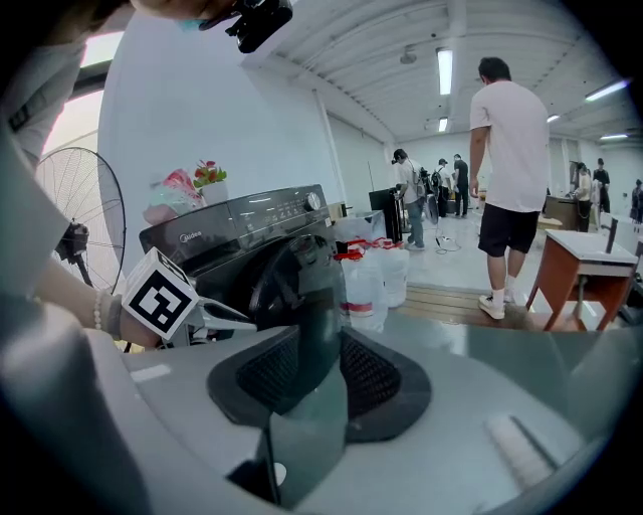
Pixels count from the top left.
the spot at x=280, y=216 observed depth - 429mm
est. distance the spot at x=238, y=131 to the spot at x=330, y=187 - 1217mm
est. distance the spot at x=280, y=216 to the spot at x=255, y=155 - 1051mm
the spot at x=445, y=180 to the spot at x=255, y=155 depth separation - 1943mm
the spot at x=445, y=180–the spot at x=364, y=235 distance - 3532mm
